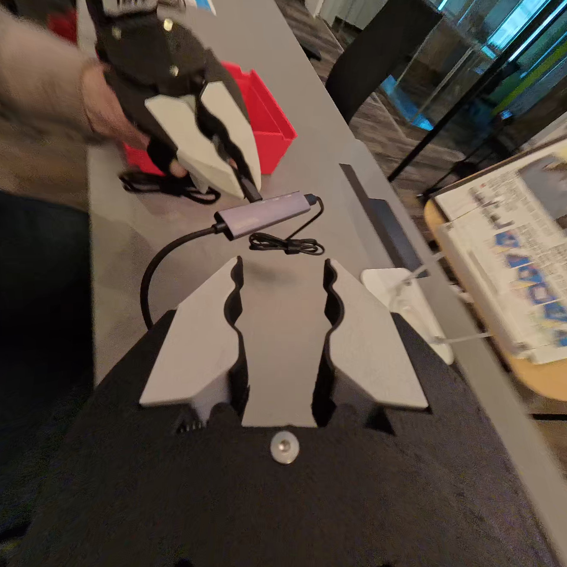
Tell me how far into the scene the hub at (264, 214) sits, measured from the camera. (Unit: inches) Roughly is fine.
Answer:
7 in or so.
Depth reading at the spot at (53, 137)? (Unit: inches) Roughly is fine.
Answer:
About 45 in from the camera.
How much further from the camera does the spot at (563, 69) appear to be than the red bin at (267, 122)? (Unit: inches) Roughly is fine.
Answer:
The spot at (563, 69) sits 114 in further back.
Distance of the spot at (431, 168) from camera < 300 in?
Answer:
yes
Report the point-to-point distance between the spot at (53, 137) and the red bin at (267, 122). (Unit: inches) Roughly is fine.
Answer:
I get 50 in.
